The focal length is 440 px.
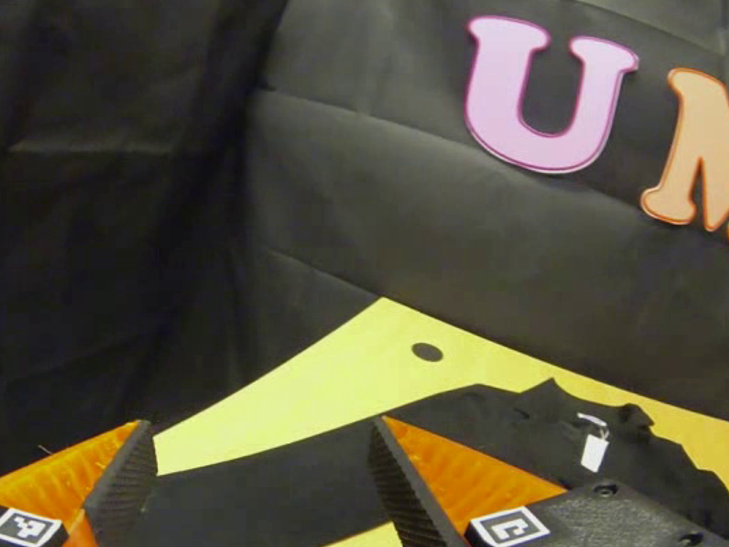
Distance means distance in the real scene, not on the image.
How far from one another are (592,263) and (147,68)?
809mm

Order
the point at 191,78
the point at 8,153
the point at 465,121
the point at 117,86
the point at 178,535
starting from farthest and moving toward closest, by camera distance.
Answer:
1. the point at 465,121
2. the point at 191,78
3. the point at 117,86
4. the point at 8,153
5. the point at 178,535

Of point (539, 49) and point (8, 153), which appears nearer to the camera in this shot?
point (8, 153)

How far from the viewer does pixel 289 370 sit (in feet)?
1.662

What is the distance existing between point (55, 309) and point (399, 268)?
0.600 metres

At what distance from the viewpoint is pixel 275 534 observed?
26.9 cm

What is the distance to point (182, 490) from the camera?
278 mm

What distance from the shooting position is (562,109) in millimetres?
657

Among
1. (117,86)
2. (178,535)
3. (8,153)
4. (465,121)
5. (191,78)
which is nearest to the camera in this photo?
(178,535)

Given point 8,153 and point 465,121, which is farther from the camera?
point 465,121

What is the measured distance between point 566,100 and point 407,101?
11.95 inches

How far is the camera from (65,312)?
536mm

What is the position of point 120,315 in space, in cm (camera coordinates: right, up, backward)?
(-41.8, -9.4, -66.2)

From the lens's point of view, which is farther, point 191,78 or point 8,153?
point 191,78

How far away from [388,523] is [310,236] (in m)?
0.655

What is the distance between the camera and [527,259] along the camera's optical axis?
73.0cm

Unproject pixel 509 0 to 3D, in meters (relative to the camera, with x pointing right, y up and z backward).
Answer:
(0.316, 0.563, -0.640)

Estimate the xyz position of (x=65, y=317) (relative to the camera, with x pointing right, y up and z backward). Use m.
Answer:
(-0.445, -0.093, -0.540)

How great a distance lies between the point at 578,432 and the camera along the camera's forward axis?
0.506 m

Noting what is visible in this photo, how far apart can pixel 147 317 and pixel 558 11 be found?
1.031 meters

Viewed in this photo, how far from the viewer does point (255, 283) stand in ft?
3.083

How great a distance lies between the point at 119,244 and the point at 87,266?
0.230 feet

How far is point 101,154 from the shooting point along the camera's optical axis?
1.628 feet
